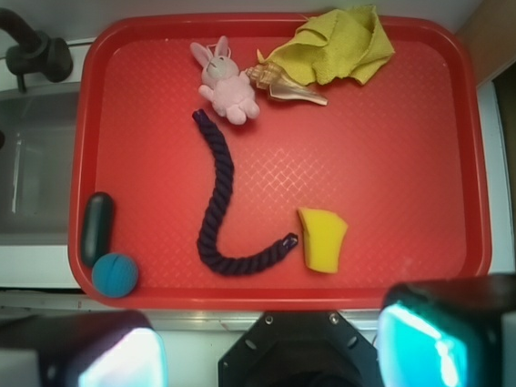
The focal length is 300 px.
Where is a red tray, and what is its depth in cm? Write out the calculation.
Position in the image: (389, 154)
Edge pixels: (74, 162), (483, 162)
Size in the image = 483 - 74 = 409 px
True size ≈ 40.1 cm
Distance from the camera = focal length · true size / size in the image = 300 · 40.1 / 409 = 29.4 cm
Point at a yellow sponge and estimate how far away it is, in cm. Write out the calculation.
Position in the image: (322, 239)
Edge pixels: (316, 271), (323, 210)
Size in the image = √((323 - 316)² + (271 - 210)²) = 61 px
True size ≈ 5.7 cm
Distance from the camera = focal length · true size / size in the image = 300 · 5.7 / 61 = 28.0 cm
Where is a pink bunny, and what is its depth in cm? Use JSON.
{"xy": [227, 86], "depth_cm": 27.0}
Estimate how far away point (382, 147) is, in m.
0.299
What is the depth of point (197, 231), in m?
0.287
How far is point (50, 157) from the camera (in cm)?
29.2
